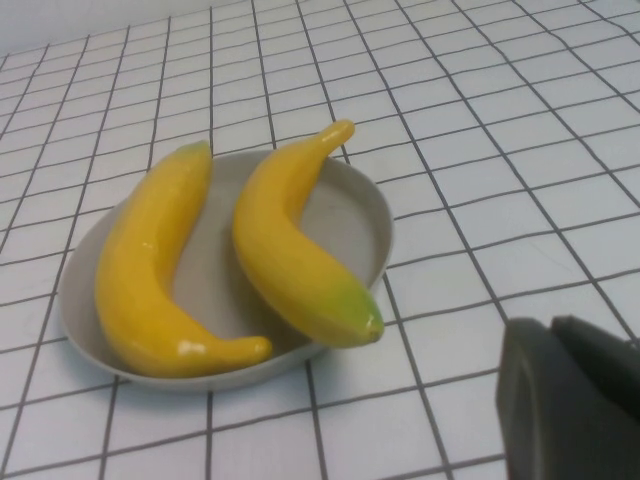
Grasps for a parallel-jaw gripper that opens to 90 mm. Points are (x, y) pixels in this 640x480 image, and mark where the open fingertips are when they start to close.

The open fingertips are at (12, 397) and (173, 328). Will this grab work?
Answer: No

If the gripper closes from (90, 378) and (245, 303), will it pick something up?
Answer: No

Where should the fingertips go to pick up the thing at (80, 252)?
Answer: [[47, 321], [197, 260]]

